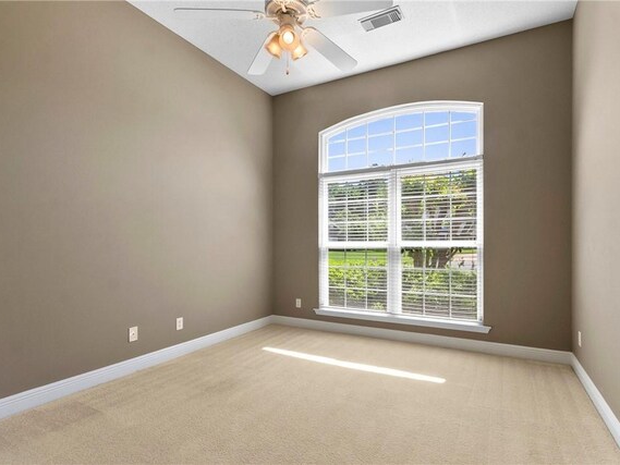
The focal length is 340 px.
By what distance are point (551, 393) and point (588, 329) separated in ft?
1.80

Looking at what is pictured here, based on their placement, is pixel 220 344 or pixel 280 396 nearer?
pixel 280 396

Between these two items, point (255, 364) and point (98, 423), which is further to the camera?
point (255, 364)

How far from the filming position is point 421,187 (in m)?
3.75

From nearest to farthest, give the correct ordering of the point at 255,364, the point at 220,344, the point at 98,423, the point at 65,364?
the point at 98,423, the point at 65,364, the point at 255,364, the point at 220,344

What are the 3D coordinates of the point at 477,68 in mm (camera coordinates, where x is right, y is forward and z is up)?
(1745, 3421, 1709)

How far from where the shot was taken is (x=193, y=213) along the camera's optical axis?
360cm

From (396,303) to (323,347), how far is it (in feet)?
3.29

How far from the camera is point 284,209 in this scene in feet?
15.3

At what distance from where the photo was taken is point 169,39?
3358mm

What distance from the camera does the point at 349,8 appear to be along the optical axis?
203 centimetres

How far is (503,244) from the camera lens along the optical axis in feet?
10.7

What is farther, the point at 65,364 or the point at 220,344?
the point at 220,344

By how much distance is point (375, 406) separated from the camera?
2289 millimetres

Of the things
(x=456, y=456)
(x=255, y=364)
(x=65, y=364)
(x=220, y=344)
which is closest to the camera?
(x=456, y=456)

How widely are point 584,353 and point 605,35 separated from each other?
2.26m

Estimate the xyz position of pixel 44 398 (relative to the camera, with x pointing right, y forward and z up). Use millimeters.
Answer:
(-1845, 2430, -1152)

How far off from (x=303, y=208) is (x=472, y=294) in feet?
7.51

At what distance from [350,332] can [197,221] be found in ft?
7.25

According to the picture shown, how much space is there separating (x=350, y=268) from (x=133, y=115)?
2815mm

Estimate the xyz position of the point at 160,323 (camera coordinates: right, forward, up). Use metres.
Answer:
(-1.41, 3.26, -0.87)

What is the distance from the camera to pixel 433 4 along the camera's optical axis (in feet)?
9.32

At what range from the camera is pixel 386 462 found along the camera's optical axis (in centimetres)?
172
